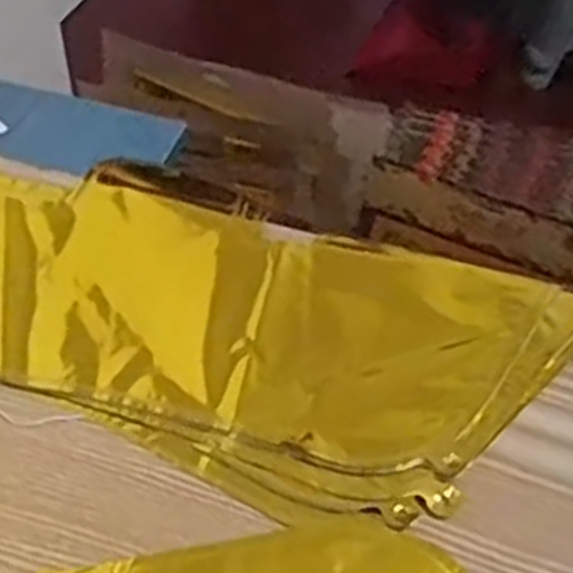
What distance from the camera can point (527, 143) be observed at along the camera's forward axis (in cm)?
96.1

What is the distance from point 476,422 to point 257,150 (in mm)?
365

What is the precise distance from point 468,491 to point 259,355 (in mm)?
119

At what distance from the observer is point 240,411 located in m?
0.453

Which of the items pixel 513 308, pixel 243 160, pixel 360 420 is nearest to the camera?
pixel 360 420

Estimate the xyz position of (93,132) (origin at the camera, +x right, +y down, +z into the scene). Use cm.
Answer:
(-12.5, -9.9, 62.7)

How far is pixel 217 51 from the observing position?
2448mm

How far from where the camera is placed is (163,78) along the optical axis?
2.565ft

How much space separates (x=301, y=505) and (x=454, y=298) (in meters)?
0.145

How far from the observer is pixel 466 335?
48.7 centimetres

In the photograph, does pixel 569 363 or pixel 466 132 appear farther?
pixel 466 132

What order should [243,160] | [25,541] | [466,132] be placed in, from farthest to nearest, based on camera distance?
[466,132] → [243,160] → [25,541]

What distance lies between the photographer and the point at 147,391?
46.1cm

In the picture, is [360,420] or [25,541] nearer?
[25,541]

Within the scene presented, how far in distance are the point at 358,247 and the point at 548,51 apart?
1.666 m

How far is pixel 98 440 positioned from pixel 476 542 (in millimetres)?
176

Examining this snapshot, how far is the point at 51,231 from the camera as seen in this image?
1.744ft

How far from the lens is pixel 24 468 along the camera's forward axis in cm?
43.4

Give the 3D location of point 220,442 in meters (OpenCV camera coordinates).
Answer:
(-0.030, 0.072, 0.443)

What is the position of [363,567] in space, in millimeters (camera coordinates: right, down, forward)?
(33, 119, 406)

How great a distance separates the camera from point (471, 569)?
0.409m

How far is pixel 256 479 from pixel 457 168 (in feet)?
1.925

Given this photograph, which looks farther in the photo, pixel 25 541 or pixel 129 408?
pixel 129 408
